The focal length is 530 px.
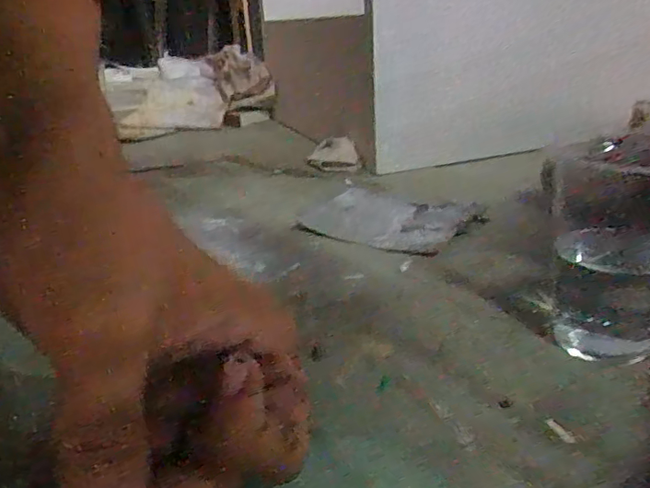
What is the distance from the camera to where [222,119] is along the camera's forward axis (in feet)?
2.738

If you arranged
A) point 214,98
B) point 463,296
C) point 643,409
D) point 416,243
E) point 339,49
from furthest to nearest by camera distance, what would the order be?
point 214,98, point 339,49, point 416,243, point 463,296, point 643,409

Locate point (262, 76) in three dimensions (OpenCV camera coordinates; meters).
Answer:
(-0.105, -0.283, 0.888)

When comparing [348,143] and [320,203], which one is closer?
[320,203]

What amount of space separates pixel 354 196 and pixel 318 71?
34.3cm

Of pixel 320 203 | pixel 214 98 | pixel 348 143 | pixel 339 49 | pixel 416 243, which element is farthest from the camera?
pixel 214 98

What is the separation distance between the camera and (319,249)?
1.268ft

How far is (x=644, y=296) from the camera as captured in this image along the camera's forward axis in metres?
0.210

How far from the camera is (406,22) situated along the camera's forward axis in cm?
58.0

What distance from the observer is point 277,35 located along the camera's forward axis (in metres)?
0.829

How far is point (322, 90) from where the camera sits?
713 mm

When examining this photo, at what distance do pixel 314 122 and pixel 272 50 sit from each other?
0.197 meters

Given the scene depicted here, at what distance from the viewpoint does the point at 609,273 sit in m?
0.230

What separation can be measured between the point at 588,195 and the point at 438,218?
19.7cm

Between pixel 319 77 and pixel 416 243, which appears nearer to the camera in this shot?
pixel 416 243

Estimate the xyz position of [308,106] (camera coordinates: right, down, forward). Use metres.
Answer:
(-0.023, -0.195, 0.744)

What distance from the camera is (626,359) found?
0.230m

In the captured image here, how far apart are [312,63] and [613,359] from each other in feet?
2.017

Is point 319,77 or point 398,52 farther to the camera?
point 319,77

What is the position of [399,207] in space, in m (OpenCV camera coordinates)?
(0.062, -0.031, 0.442)

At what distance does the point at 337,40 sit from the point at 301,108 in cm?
11.3

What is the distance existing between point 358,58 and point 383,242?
33.1 cm

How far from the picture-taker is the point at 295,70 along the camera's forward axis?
78.5cm
